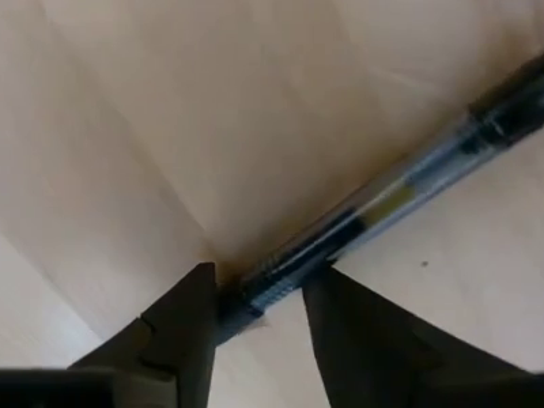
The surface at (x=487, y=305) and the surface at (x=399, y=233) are 2.9 centimeters apart.
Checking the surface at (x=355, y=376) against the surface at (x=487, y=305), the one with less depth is the surface at (x=355, y=376).
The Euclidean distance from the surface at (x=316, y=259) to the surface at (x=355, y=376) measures 2.4 centimeters.
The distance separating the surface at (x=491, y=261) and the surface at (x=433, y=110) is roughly 3.3 centimeters.
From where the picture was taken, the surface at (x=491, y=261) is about 9.4 centimeters away.
